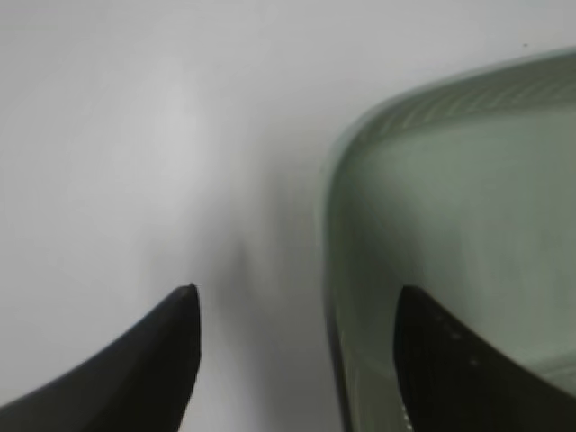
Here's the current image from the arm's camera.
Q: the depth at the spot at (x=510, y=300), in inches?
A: 7.9 in.
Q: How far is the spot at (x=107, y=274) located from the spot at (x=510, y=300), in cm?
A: ~18.3 cm
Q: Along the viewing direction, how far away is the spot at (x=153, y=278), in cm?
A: The spot at (x=153, y=278) sits about 20.5 cm away.
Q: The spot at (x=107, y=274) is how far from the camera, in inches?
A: Approximately 8.0 in.
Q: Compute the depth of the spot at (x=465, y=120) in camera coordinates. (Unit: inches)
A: Maybe 7.7 in.
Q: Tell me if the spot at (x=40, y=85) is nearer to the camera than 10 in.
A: yes
